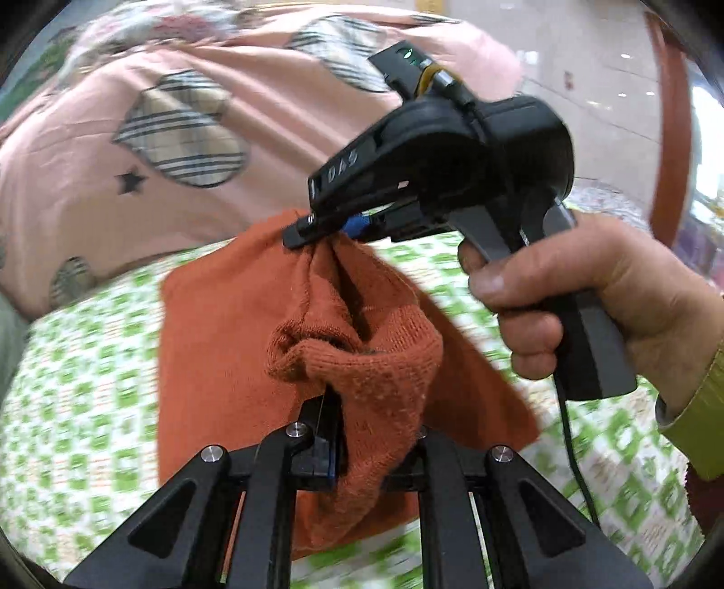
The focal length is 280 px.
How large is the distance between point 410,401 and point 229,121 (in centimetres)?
43.3

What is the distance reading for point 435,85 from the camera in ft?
0.28

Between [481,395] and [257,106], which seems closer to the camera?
[481,395]

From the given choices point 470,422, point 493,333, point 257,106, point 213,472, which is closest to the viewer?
point 213,472

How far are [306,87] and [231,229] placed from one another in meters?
0.27

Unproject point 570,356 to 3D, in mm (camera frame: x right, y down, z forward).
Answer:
(89, 21, 90)

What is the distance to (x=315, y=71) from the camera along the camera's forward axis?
334 millimetres

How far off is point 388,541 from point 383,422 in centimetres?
13.2

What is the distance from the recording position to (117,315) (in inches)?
11.35

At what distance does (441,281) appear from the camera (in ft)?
1.01

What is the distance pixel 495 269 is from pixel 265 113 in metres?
0.41

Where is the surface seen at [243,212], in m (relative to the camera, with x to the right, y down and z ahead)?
(-0.183, -0.149, 0.408)

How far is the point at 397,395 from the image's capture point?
0.07 m

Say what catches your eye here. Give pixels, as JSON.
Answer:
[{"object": "green-and-white checked sheet", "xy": [80, 407]}, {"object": "orange knitted sweater", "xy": [217, 344]}]

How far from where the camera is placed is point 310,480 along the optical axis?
2.76 inches

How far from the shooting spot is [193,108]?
0.28 m

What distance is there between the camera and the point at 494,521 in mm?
51

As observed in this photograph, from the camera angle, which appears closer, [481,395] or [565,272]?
[565,272]
